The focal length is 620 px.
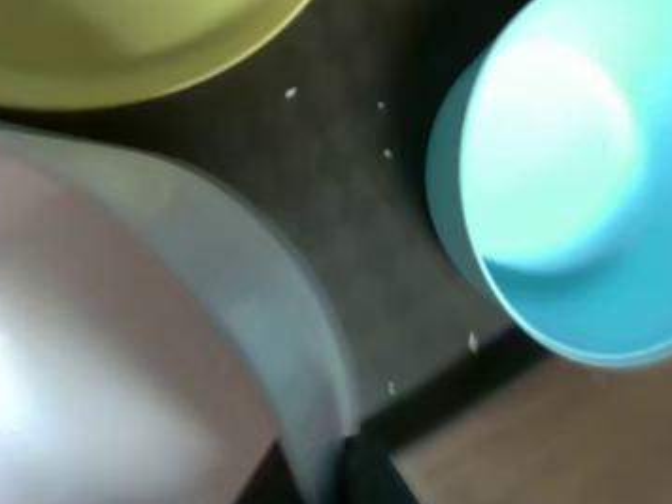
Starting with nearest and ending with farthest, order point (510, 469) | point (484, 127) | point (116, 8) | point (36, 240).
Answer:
point (36, 240) → point (116, 8) → point (484, 127) → point (510, 469)

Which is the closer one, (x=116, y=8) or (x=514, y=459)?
(x=116, y=8)

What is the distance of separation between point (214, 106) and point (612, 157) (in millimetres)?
150

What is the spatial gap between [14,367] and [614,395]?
0.719ft

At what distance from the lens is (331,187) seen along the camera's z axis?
0.670 ft

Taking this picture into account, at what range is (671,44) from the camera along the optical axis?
20.9cm

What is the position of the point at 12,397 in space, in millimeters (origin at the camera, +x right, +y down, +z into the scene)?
(-72, 32, 133)

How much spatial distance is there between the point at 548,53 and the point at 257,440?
17.0 cm

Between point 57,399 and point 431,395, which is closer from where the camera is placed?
point 57,399

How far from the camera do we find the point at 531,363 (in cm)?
23.5

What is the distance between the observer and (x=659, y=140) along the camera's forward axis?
0.23 metres

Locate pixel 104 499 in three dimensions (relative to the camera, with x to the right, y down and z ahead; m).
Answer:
(-0.051, 0.055, 0.135)

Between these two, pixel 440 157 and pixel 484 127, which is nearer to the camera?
pixel 440 157

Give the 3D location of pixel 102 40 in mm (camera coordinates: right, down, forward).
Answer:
(-68, -62, 176)

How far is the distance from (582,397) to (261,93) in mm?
169

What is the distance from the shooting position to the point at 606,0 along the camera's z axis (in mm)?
202

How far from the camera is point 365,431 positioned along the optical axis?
0.697 ft

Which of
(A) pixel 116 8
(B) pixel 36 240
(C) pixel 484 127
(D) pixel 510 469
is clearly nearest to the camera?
(B) pixel 36 240

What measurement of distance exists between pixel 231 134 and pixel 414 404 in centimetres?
11.3

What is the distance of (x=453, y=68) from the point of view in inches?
8.46

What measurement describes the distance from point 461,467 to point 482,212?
0.09 meters

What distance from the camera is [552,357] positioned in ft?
0.78

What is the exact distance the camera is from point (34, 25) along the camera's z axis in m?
0.17
